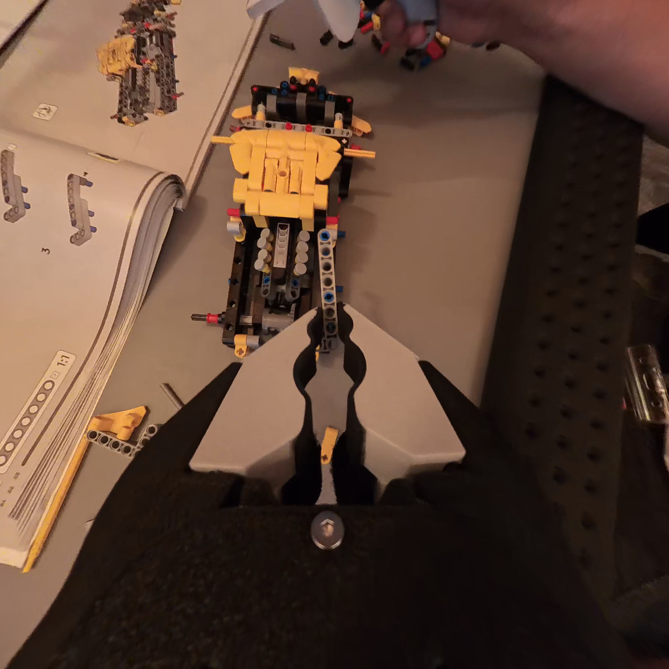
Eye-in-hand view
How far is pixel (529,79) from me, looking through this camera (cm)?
29.9 centimeters.
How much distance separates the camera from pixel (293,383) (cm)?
It's 8.6 centimeters away.
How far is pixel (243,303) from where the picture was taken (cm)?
About 20.2 centimeters from the camera.
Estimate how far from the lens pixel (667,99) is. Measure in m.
0.241 meters.
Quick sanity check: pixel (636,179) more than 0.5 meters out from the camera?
no
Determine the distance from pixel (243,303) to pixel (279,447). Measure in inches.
About 6.0 inches.
